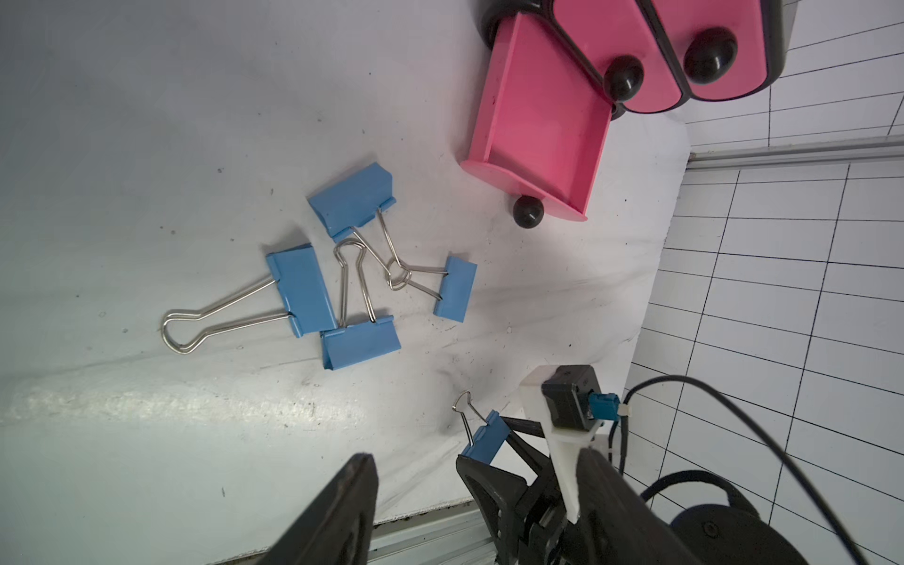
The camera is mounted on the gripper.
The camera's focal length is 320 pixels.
1. What's the forward offset of the boxy blue clip near [346, 205] from the fingertips along the tool axis?
[1] 13.5 cm [2] 8.7 cm
1
2. How far must the arm move sideways so the gripper is aligned with the boxy blue clip near [346, 205]?
[1] left: 7.4 cm [2] right: 7.4 cm
1
3. Give the vertical distance between the gripper's pointing direction and the boxy blue clip near [346, 205] in the hand-mounted camera view.
[1] down: 4.0 cm [2] up: 4.0 cm
2
